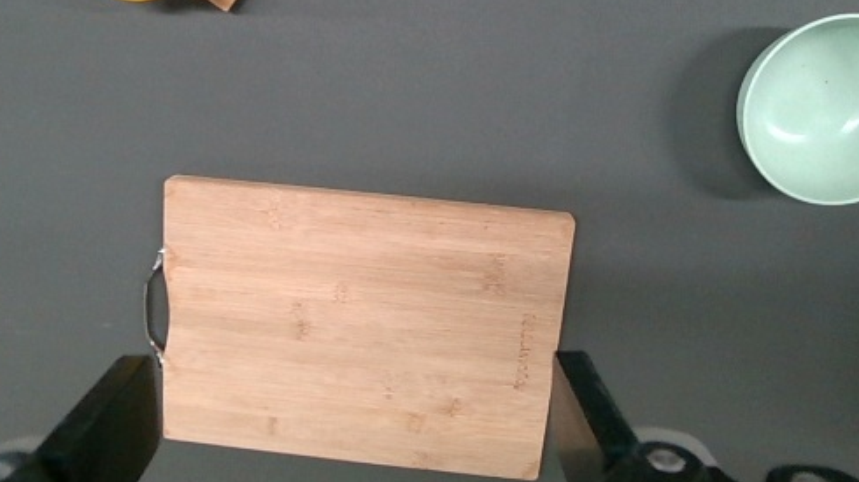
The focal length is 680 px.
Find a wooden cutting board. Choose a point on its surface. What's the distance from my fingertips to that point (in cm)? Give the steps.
Where the fingertips would meet: at (357, 397), depth ≈ 16.4 cm
Wooden cutting board: at (349, 326), depth ≈ 56.3 cm
Ahead = object depth - fingertip depth = 56.3 - 16.4 = 39.9 cm
Right of the fingertips ≈ -3.1 cm
Down from the fingertips ≈ 9.2 cm
Total distance = √(ahead² + right² + down²) = √(39.9² + (-3.1)² + 9.2²) = 41.1 cm
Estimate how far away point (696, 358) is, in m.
0.565
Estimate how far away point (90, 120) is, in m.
0.556
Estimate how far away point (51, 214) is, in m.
0.574
